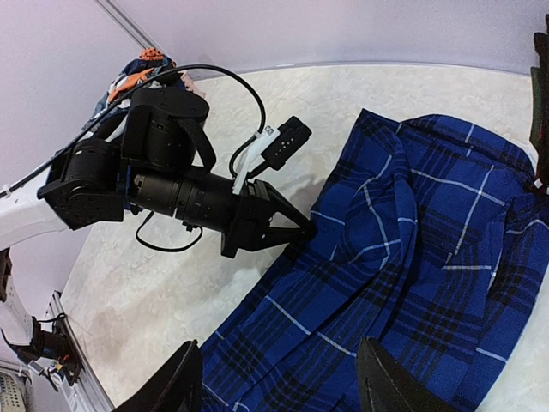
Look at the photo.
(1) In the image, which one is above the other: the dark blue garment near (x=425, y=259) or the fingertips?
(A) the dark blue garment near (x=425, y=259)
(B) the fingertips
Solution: A
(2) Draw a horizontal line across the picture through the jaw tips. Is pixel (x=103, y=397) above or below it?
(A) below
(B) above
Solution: A
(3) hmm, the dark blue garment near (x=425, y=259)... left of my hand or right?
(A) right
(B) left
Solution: A
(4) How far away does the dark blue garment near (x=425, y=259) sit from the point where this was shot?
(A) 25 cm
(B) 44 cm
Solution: A
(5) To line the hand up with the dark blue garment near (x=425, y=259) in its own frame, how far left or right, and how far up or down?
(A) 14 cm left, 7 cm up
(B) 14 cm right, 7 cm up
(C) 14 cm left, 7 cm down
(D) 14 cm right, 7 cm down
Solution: D
